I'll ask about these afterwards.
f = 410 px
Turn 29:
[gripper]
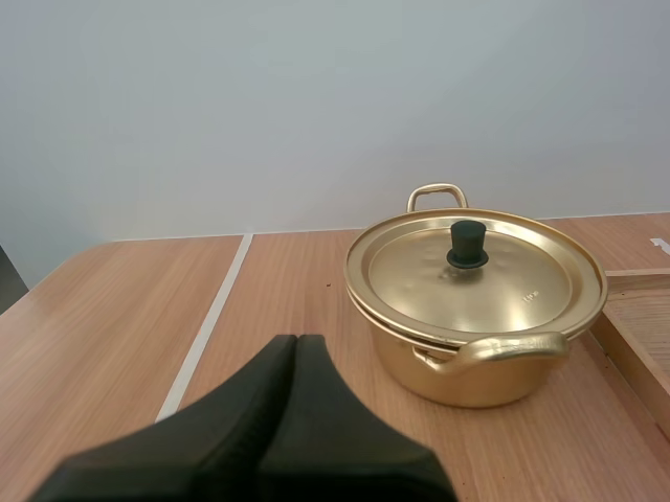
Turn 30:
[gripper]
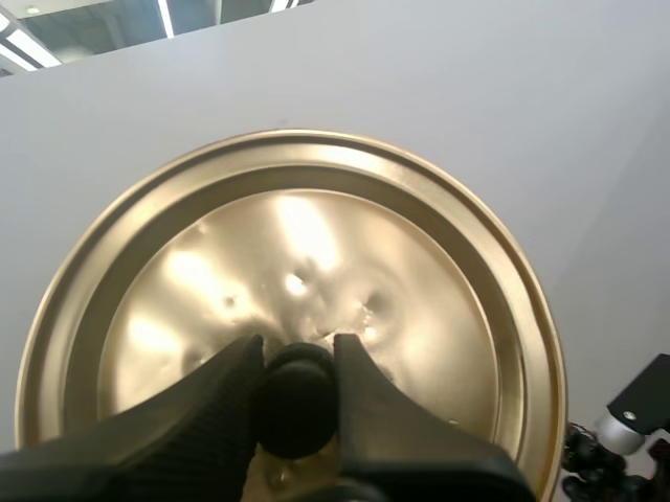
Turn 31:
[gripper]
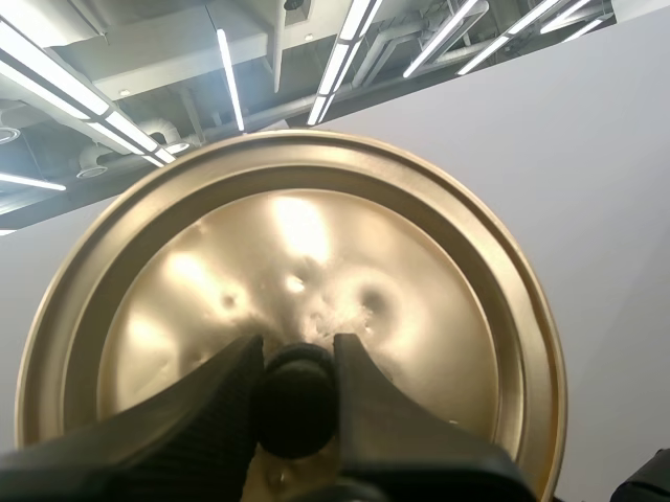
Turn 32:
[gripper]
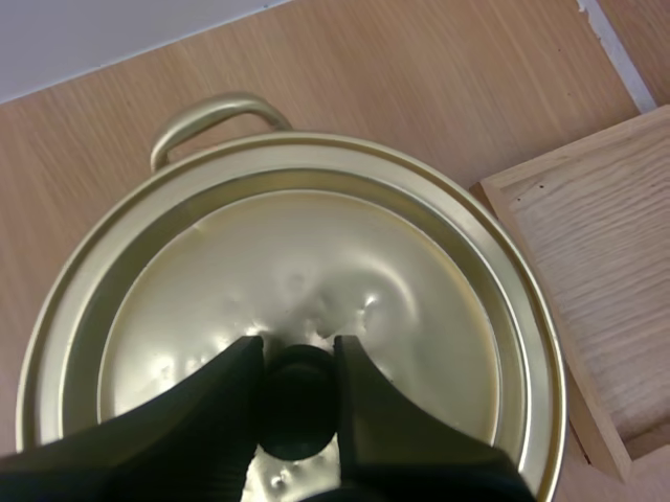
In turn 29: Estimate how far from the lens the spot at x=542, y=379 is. 0.254m.
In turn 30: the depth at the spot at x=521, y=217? 0.483m.
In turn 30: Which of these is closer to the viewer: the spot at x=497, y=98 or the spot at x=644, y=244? The spot at x=497, y=98.
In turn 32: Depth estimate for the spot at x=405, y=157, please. 0.139m.
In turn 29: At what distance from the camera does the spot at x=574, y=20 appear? 0.376m.
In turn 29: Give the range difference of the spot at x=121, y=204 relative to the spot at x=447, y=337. 0.276m.
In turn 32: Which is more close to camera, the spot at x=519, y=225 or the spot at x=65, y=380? The spot at x=65, y=380.
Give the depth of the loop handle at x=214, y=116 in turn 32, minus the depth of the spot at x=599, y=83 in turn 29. -0.268m.
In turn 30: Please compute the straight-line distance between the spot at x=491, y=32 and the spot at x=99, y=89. 0.386m.
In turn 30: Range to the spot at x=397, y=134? 0.418m.
